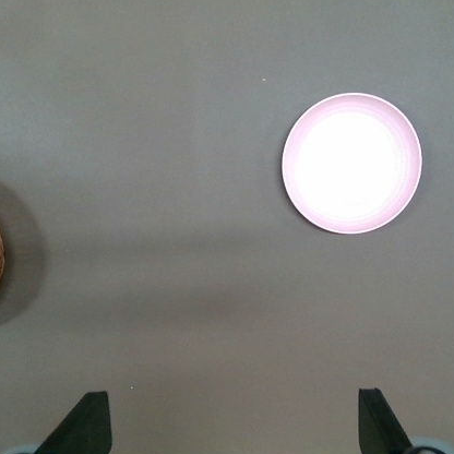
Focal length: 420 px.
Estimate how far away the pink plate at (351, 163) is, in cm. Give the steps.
Real size: about 19.9 cm
Opposite edges: (351, 93), (351, 234)
Size in the image = 234 - 93 = 141 px
Depth = focal length * real size / size in the image = 420 * 19.9 / 141 = 59.3 cm
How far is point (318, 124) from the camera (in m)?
0.599
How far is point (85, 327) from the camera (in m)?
0.679
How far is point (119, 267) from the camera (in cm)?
65.9
